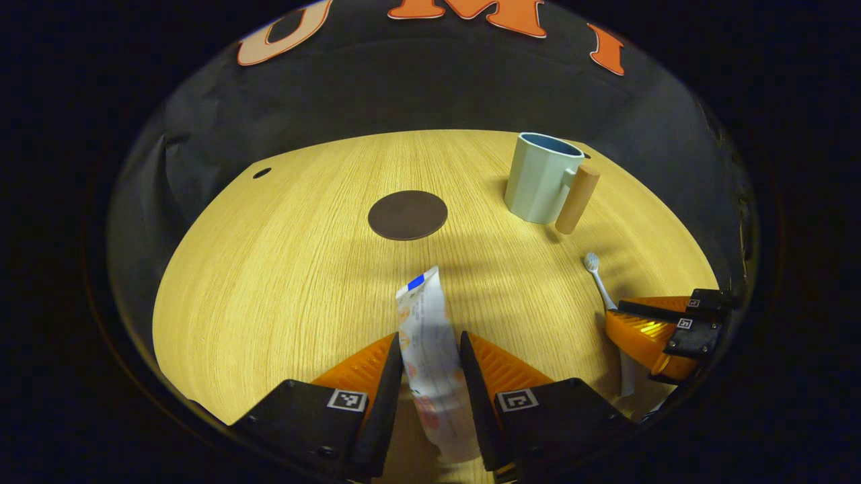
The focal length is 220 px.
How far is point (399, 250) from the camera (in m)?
0.208
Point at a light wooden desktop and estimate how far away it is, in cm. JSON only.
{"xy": [269, 281], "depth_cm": 18.1}
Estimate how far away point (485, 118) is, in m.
0.473
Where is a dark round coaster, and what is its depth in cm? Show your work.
Position in the image: (407, 214)
Edge pixels: (368, 215), (447, 215)
Size in pixels = 447 - 368 = 79 px
True size ≈ 9.2 cm
Depth = focal length · true size / size in pixels = 220 · 9.2 / 79 = 25.6 cm
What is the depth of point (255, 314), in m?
0.154
